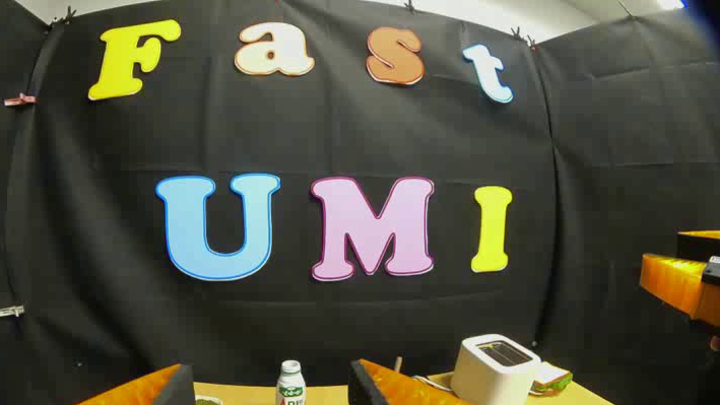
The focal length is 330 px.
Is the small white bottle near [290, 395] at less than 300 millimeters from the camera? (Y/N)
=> N
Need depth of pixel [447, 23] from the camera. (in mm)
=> about 1071 millimeters
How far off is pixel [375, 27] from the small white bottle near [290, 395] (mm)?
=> about 1217 millimeters
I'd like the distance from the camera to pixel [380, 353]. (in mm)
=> about 865 millimeters
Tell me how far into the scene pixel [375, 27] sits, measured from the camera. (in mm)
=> about 984 millimeters
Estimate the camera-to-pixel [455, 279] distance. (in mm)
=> about 936 millimeters
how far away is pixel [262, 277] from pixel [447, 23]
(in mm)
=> about 1225 millimeters
